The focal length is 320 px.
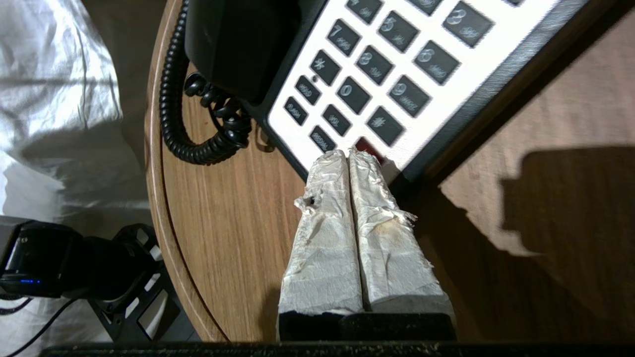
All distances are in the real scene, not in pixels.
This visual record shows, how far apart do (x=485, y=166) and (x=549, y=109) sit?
0.03 m

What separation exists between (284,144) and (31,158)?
0.45m

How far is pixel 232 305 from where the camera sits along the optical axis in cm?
24.6

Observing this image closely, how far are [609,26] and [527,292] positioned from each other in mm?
111

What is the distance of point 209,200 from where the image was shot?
262mm

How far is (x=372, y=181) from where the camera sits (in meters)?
0.10

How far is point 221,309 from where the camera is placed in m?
0.25

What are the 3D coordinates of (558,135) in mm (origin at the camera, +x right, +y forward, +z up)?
(99, 130, 19)

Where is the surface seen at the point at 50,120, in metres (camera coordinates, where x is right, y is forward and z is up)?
(-0.346, 0.406, 0.079)

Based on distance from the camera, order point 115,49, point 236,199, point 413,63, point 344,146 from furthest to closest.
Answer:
point 115,49 → point 236,199 → point 344,146 → point 413,63

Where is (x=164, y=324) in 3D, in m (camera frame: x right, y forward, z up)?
(-0.232, 0.476, -0.214)

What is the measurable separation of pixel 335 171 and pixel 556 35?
78 millimetres

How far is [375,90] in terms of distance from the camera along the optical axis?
0.13 meters

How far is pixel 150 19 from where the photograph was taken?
0.44 m

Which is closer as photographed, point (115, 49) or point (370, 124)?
point (370, 124)

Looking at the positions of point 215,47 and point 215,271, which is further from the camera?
point 215,271

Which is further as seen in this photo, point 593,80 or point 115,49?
point 115,49

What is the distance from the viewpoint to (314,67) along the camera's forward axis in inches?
5.94

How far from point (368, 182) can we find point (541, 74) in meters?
0.10

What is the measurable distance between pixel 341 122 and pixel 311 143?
2.1cm

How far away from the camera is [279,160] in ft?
0.72

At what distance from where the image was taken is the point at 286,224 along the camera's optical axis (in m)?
0.22

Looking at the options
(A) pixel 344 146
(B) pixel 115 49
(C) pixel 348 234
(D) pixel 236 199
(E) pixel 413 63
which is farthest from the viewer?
(B) pixel 115 49
